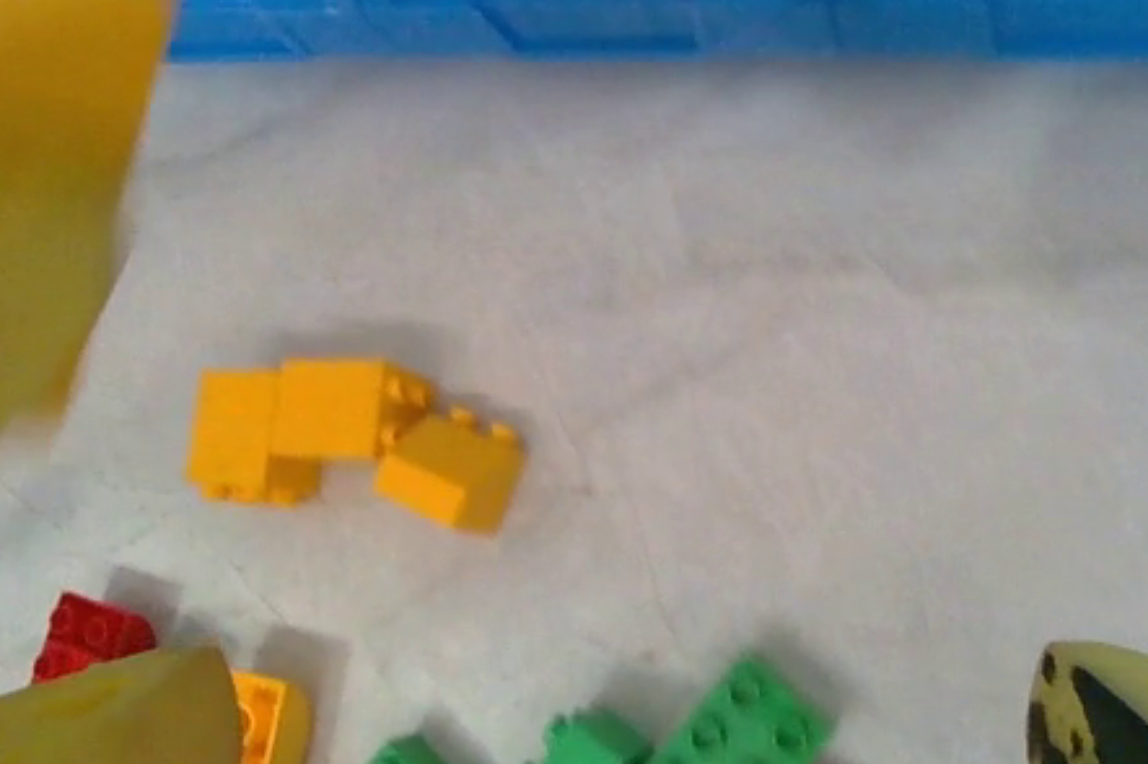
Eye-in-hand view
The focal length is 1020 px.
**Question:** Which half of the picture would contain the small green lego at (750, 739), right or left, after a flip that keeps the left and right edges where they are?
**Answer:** Right

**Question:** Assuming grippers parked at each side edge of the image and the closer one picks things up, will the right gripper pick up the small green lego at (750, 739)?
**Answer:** Yes

